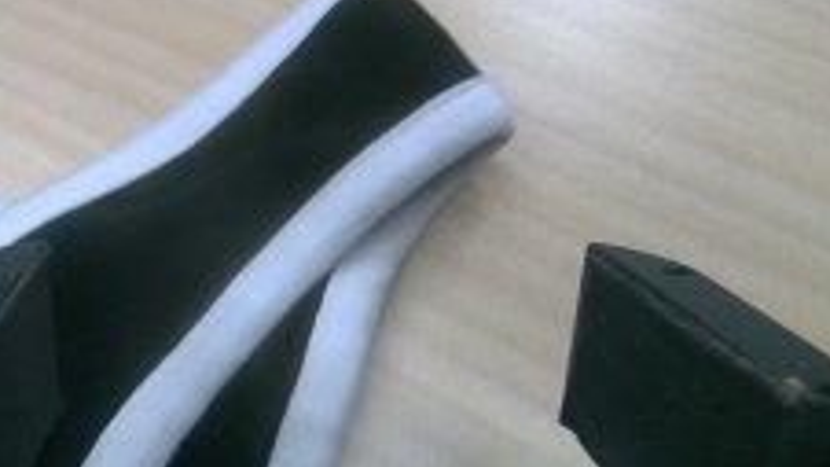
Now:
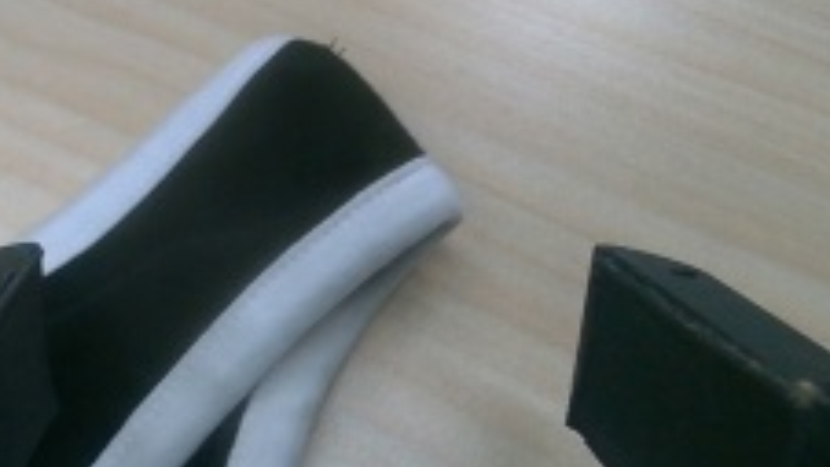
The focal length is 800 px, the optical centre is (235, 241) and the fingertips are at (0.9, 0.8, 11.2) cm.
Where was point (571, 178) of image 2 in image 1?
[606, 110]
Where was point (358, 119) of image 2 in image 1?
[420, 46]
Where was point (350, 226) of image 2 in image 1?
[410, 138]
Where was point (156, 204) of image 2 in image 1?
[239, 118]
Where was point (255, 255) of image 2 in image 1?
[333, 157]
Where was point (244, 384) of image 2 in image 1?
[316, 273]
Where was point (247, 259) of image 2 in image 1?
[327, 160]
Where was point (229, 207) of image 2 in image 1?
[307, 120]
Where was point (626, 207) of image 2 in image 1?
[654, 136]
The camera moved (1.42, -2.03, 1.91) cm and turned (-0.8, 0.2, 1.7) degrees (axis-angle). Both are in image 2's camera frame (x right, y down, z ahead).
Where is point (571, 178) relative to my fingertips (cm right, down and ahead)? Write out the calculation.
Same point in image 1: (606, 110)
Lens distortion: small
Corrected for the turn = (606, 110) rotated by (0.8, -0.2, -1.7) degrees = (599, 88)
Parallax in y = 88 - 178 = -90 px
Pixels from centre = 88 - 241 = -153 px
Depth = (focal length × move down - pixels from centre × move ahead) / parallax = (800 × (-2.03) - (-153) × 1.91) / (-90) = (-1624 - (-292.23)) / (-90) = -1331.77 / (-90) = 14.8 cm
Right of the camera = (x - centre x) × depth / focal length = (571 - 235) × 14.8 / 800 = 6.2 cm
Down from the camera = (y - centre y) × depth / focal length = (178 - 241) × 14.8 / 800 = -1.2 cm
From the fingertips = (right, down, depth) - fingertips = (6.2, -1.2, 14.8) - (0.9, 0.8, 11.2) = (5.3, -2.0, 3.6) cm
Between the fingers? no
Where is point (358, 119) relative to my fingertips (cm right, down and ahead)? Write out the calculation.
Same point in image 1: (420, 46)
Lens distortion: small
Corrected for the turn = (420, 46) rotated by (0.8, -0.2, -1.7) degrees = (412, 29)
Parallax in y = 29 - 119 = -90 px
Pixels from centre = 29 - 241 = -212 px
Depth = (focal length × move down - pixels from centre × move ahead) / parallax = (800 × (-2.03) - (-212) × 1.91) / (-90) = (-1624 - (-404.92)) / (-90) = -1219.08 / (-90) = 13.5 cm
Right of the camera = (x - centre x) × depth / focal length = (358 - 235) × 13.5 / 800 = 2.1 cm
Down from the camera = (y - centre y) × depth / focal length = (119 - 241) × 13.5 / 800 = -2.1 cm
From the fingertips = (right, down, depth) - fingertips = (2.1, -2.1, 13.5) - (0.9, 0.8, 11.2) = (1.2, -2.9, 2.3) cm
Between the fingers? no
